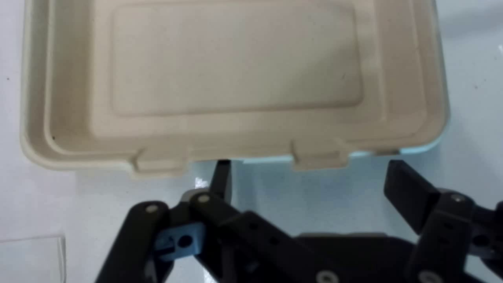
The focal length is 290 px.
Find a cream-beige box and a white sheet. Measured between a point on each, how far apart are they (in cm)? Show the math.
Cream-beige box: pixel (235, 59), depth: about 20.9 cm
White sheet: pixel (30, 259), depth: about 19.0 cm
Difference across the image: about 19.2 cm
Depth difference = 20.9 - 19.0 = 1.9 cm
Distance = sqrt(difference across the image^2 + depth difference^2) = sqrt(19.2^2 + 1.9^2) = 19.3 cm
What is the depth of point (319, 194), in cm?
19.8
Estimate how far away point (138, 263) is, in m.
0.08
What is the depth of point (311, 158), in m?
0.15
